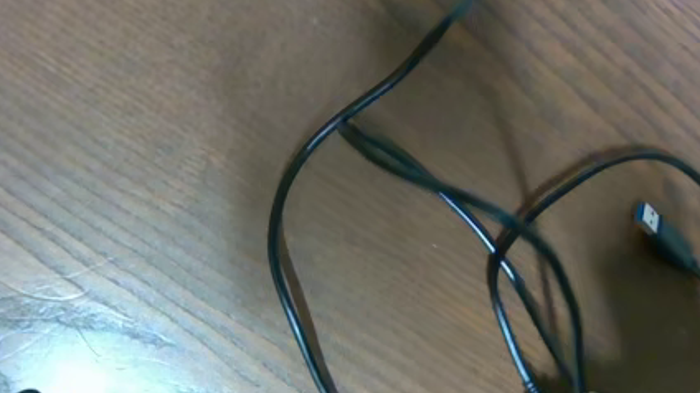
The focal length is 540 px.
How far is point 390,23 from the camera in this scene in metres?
0.262

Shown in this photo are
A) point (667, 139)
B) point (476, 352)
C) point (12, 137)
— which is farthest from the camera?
point (667, 139)

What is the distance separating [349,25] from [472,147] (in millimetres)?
83

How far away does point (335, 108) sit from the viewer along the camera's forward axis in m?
0.253

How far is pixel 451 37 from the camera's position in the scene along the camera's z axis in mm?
269

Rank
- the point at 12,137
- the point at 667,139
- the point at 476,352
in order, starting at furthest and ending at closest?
the point at 667,139 > the point at 476,352 > the point at 12,137

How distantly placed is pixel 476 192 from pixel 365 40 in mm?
90

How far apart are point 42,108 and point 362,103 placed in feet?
0.463

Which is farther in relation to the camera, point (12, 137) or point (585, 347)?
point (585, 347)

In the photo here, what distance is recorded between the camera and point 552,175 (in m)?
0.276

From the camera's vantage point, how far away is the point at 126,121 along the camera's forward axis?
231mm

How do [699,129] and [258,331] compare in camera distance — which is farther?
[699,129]

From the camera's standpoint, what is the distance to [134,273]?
8.94 inches

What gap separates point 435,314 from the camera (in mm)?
257

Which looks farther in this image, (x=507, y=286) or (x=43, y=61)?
(x=507, y=286)

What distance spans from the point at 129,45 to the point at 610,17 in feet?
0.782

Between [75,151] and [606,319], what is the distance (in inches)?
10.54

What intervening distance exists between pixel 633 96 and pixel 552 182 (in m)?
0.065

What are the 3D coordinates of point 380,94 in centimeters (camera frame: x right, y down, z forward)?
(1.4, -4.7, 25.9)

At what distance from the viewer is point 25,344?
0.705 feet

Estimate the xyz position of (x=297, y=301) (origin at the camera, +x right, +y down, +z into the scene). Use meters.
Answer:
(-0.024, 0.048, 0.243)

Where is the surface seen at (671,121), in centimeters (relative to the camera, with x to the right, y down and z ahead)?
(16.8, -3.9, 29.4)

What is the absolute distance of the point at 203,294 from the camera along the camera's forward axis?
233 mm
